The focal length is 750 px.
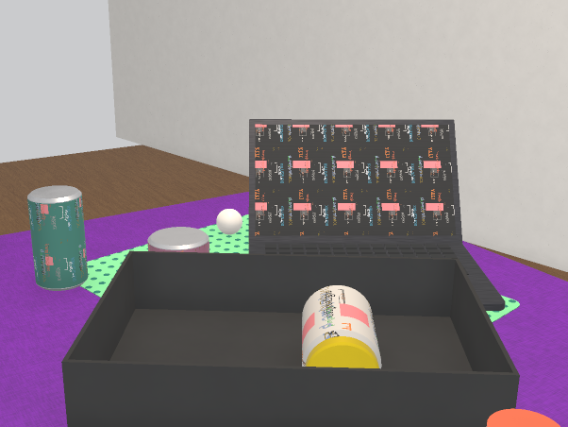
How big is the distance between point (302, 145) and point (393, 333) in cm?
38.1

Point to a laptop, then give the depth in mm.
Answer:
(359, 191), 1114 mm

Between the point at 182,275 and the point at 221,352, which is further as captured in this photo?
the point at 182,275

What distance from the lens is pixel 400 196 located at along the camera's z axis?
1114mm

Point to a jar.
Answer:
(339, 330)

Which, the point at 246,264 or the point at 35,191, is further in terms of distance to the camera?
the point at 35,191

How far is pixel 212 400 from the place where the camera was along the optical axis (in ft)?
2.087

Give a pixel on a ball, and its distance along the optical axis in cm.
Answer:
(229, 221), 113.1 cm

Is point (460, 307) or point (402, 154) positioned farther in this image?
point (402, 154)

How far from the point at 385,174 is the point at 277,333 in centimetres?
37.4

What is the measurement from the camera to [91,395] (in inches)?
25.11

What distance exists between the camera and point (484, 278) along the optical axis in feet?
3.199

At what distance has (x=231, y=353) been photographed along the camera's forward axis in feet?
2.604

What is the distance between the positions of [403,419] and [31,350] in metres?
0.408

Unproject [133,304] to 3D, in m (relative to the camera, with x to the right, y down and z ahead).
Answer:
(-0.177, 0.107, 0.883)

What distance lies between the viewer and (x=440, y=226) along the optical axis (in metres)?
1.105

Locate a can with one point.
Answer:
(58, 237)

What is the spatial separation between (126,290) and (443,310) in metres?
0.367

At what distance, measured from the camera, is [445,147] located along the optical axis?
44.70 inches

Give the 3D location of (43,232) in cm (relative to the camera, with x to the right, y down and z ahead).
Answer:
(-29.5, 2.4, 91.9)

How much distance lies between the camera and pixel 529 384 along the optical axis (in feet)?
2.475
